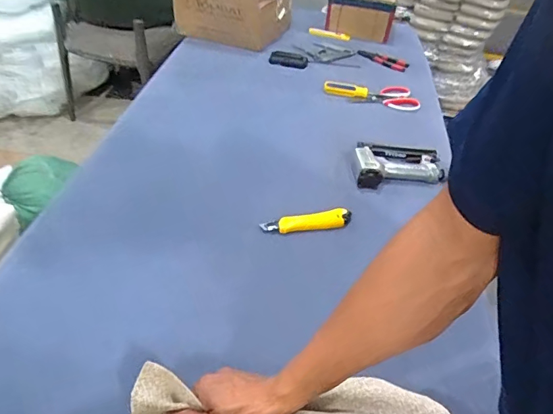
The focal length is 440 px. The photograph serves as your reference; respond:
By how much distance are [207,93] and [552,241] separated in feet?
3.337

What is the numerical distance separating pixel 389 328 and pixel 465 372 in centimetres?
31.1

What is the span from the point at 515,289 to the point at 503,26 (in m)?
2.183

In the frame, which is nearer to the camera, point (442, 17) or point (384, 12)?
point (384, 12)

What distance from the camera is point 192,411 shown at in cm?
45.3

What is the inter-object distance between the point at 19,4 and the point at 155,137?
6.081 ft

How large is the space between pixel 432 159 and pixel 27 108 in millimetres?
2124

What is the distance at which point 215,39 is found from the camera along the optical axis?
1349 mm

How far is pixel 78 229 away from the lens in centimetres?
78.8

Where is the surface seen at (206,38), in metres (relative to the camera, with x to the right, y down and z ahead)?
(-0.216, -0.520, 1.343)

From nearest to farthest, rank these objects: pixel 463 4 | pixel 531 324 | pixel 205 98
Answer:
pixel 531 324
pixel 205 98
pixel 463 4

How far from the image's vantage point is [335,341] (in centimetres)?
39.8

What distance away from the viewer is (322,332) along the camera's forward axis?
41.2cm

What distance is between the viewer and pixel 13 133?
2162mm

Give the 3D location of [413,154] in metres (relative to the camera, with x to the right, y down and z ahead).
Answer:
(0.300, -0.115, 0.959)

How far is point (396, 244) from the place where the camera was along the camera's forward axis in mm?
381

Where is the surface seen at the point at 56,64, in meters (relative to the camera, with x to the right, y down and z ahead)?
(-1.173, -0.765, 2.332)

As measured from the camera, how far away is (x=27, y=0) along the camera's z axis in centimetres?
225.3

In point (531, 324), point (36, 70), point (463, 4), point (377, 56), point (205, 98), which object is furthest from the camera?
point (36, 70)

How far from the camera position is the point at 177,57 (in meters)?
1.270

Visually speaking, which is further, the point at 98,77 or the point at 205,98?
the point at 98,77

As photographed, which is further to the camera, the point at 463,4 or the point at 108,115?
the point at 108,115

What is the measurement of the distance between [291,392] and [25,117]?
7.941 ft
